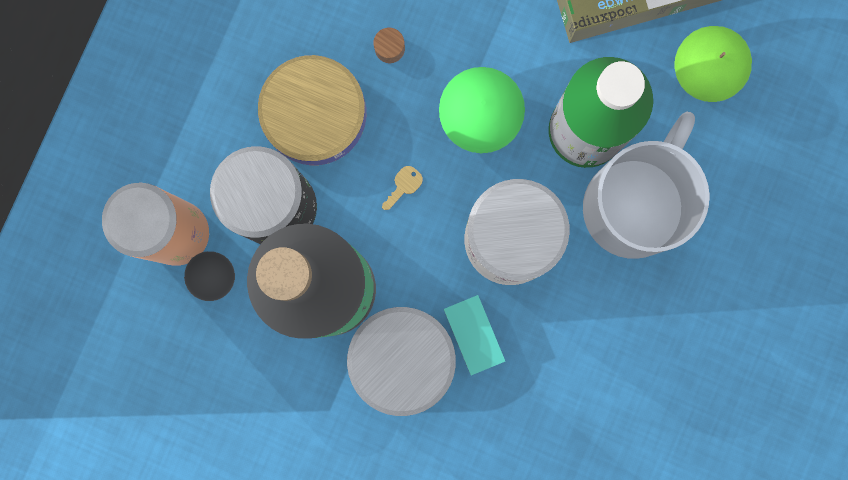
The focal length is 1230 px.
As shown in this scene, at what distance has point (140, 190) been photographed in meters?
0.866

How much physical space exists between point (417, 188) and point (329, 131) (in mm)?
87

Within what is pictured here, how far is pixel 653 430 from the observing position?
3.227 feet

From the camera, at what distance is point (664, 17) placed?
39.63 inches

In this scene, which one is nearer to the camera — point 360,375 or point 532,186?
point 532,186

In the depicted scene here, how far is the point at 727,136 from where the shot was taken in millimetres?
999

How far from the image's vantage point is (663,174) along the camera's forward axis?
99.4 cm

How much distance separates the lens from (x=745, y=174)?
997 mm

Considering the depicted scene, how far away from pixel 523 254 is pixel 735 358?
223mm

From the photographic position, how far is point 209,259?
3.155ft

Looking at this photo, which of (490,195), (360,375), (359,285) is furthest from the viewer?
(360,375)

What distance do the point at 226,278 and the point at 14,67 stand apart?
0.673 m

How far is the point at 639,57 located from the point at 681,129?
0.110 m

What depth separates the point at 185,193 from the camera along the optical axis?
39.41 inches

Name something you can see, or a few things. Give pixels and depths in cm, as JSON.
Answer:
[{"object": "bottle", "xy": [600, 111], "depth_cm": 83.6}, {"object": "can", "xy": [312, 110], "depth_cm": 96.9}]

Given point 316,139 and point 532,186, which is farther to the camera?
point 316,139

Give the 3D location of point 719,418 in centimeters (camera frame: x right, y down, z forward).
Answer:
(23.7, 14.3, 98.4)

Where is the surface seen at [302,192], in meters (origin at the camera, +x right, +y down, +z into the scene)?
(-0.088, -0.034, 0.887)
